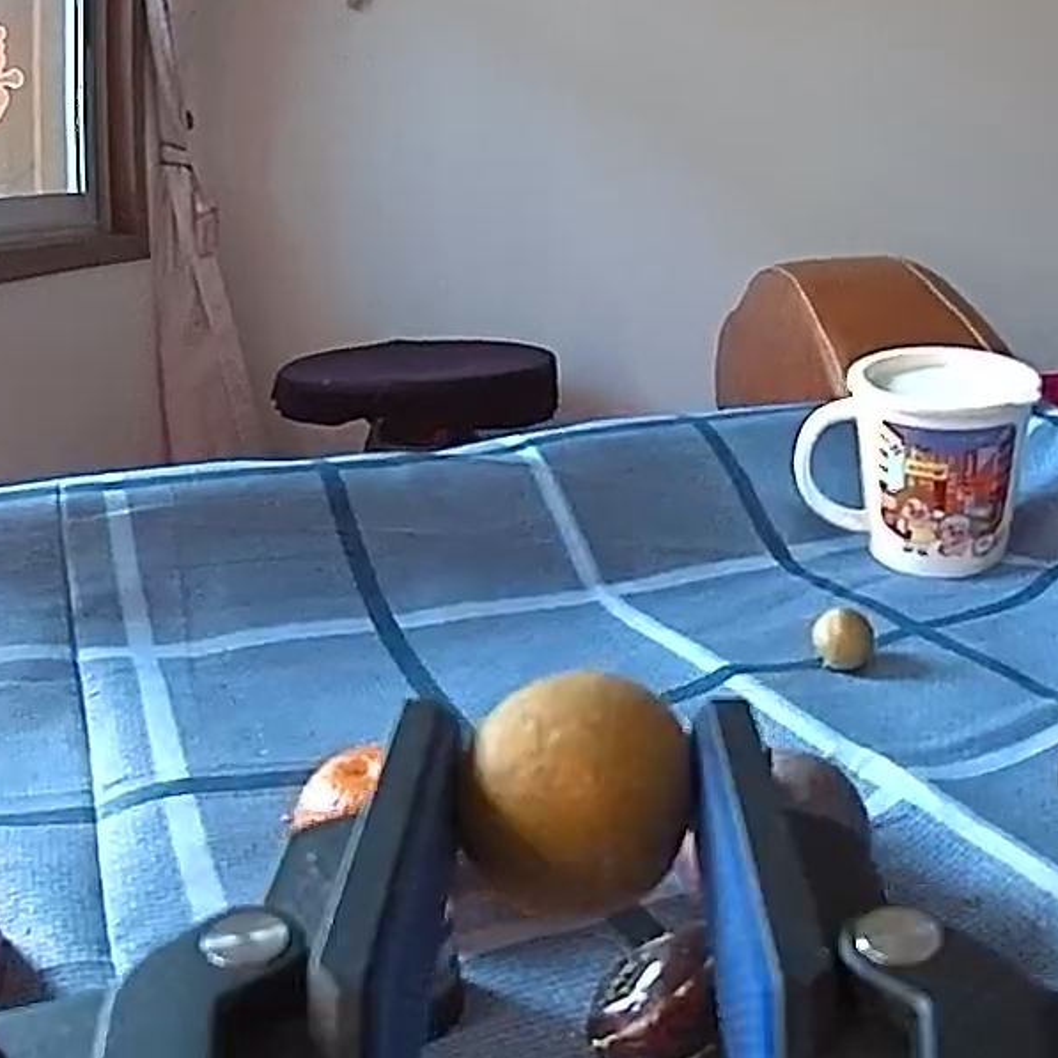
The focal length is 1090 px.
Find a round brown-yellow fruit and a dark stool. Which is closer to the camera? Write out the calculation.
Round brown-yellow fruit: pixel (576, 793), depth ≈ 10.5 cm
Dark stool: pixel (420, 390), depth ≈ 214.9 cm
Compare the depths: 10.5 < 214.9
Closer to the camera: round brown-yellow fruit
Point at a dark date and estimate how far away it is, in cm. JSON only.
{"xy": [656, 1002], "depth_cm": 20.2}
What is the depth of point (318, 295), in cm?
265.0
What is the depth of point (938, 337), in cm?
146.6
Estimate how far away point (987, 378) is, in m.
0.531
